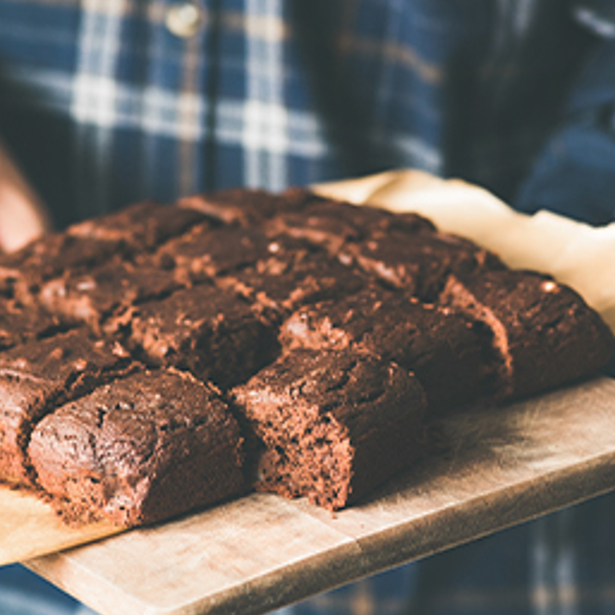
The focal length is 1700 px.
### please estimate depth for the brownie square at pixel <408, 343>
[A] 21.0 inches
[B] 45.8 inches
[A]

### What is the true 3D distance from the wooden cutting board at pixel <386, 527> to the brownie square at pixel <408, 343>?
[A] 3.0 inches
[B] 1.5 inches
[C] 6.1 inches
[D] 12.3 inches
[A]

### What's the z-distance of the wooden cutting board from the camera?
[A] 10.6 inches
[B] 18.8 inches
[B]

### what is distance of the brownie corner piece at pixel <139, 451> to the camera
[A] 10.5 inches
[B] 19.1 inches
[B]

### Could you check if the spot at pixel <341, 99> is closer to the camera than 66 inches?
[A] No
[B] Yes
[B]

